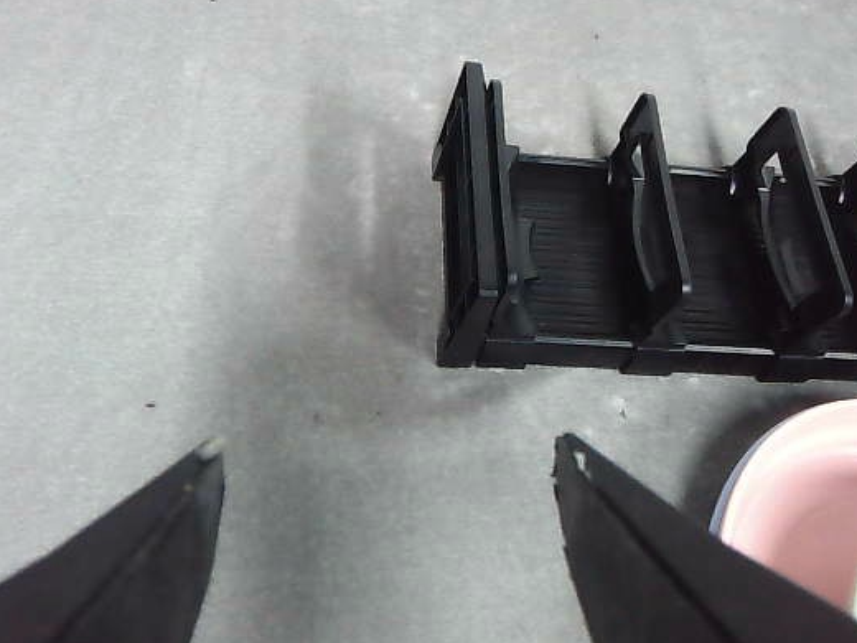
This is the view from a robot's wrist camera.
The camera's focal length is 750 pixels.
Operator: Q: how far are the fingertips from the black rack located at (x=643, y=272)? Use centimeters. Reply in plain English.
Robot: Distance is 26.0 cm.
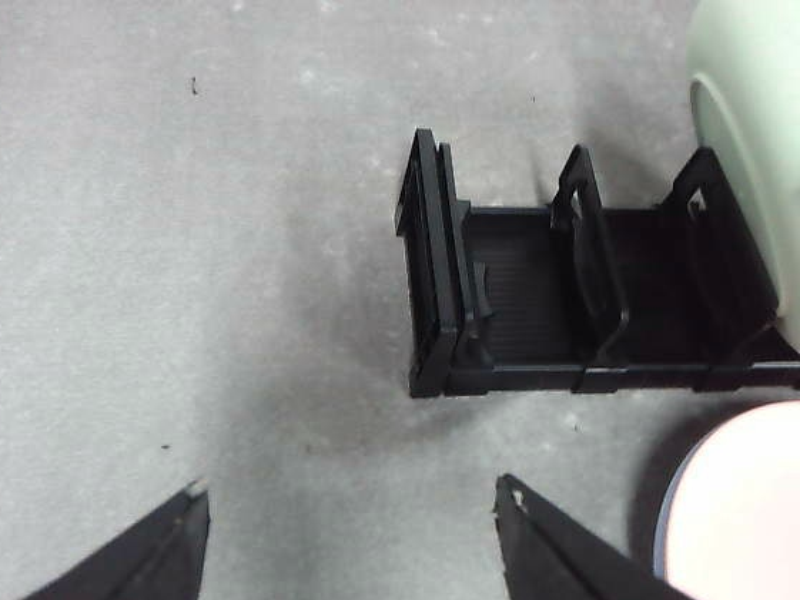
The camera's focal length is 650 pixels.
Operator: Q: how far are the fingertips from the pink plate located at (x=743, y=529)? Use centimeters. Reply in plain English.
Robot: Distance is 29.5 cm.
